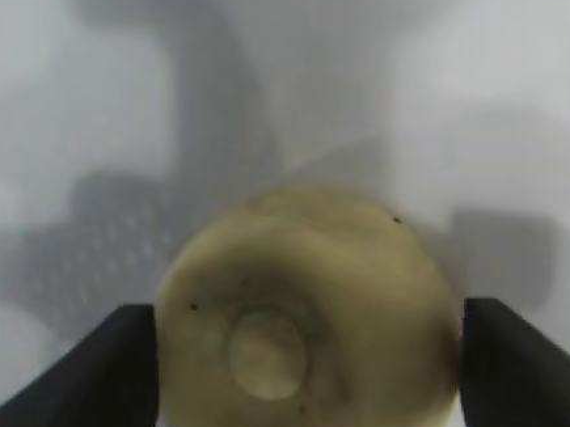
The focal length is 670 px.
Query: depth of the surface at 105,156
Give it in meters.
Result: 0.181 meters.
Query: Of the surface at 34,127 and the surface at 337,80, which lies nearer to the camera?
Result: The surface at 337,80.
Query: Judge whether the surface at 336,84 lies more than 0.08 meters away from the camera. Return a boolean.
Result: True
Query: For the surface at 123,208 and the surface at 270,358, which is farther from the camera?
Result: The surface at 123,208.
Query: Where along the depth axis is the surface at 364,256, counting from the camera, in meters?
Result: 0.131 meters.
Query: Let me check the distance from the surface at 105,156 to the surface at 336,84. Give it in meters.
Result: 0.068 meters.
